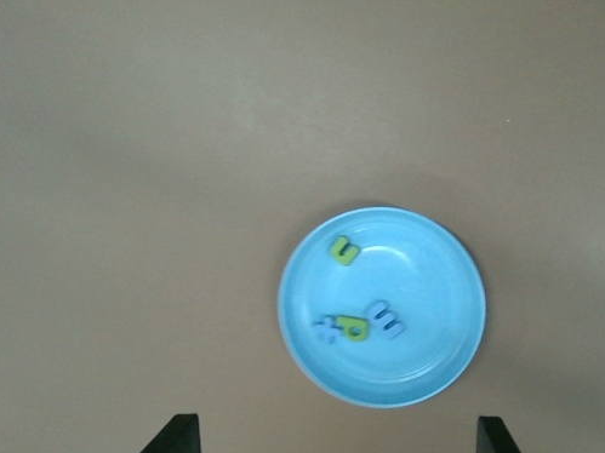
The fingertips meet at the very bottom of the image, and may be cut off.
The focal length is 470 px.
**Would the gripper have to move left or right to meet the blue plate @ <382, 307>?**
Right

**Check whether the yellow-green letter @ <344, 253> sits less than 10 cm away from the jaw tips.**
No

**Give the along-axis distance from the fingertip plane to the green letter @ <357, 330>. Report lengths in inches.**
Approximately 12.4 in

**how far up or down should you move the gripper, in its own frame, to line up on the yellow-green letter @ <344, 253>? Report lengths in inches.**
Up: 1.9 in

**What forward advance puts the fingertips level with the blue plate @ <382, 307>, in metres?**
Approximately 0.305 m

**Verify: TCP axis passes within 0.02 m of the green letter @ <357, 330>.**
No

